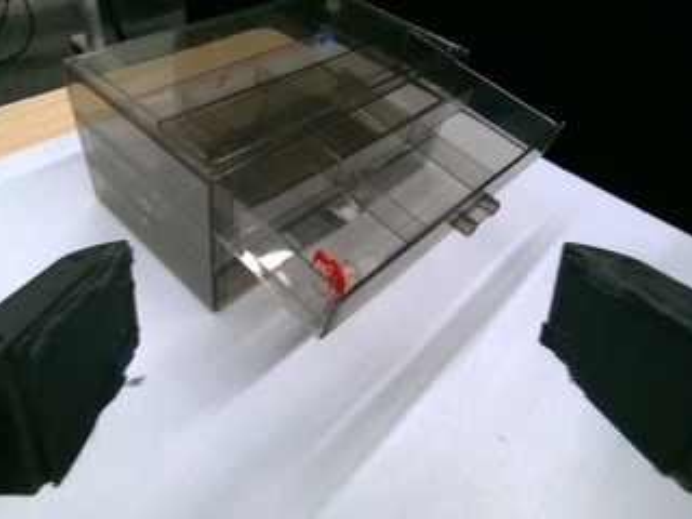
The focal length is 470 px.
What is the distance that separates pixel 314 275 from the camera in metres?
0.19

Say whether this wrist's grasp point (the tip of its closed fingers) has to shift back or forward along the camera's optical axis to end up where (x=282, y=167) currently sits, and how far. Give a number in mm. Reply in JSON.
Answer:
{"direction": "forward", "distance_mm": 122}

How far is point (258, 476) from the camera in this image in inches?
8.80

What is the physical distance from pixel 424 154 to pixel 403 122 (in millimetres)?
41

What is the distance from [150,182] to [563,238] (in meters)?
0.31

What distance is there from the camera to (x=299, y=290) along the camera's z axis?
0.663 feet

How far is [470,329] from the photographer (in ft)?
1.01

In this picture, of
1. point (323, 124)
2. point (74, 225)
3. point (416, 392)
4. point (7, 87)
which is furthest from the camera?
point (7, 87)

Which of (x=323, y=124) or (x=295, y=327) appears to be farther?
(x=295, y=327)

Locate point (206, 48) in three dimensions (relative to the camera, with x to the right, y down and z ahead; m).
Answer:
(-0.094, -0.143, 0.311)

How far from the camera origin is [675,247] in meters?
0.40

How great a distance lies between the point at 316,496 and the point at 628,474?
17.2 centimetres

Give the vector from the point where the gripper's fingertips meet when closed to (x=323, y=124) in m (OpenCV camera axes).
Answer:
(-0.014, -0.079, 0.136)

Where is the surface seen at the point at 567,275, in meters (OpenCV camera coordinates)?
(0.042, 0.003, 0.093)

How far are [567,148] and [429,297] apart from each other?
443mm

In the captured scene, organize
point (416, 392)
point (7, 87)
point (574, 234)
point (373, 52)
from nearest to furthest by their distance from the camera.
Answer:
point (416, 392) < point (373, 52) < point (574, 234) < point (7, 87)

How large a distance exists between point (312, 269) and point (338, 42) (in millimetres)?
261

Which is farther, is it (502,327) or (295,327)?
(502,327)

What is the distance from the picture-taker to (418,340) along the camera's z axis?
0.968 ft

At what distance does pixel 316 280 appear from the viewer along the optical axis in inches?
7.51

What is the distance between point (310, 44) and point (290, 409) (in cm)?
28.9

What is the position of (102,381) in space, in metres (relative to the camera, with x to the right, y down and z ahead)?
(-0.043, 0.022, 0.080)

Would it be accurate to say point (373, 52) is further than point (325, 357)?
Yes

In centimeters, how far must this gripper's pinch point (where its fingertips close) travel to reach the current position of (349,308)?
9.0

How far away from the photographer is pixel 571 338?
0.304 feet

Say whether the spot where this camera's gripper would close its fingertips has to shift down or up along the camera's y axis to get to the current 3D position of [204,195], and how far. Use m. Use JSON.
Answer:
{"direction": "up", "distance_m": 0.037}

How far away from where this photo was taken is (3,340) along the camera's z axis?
0.06 meters
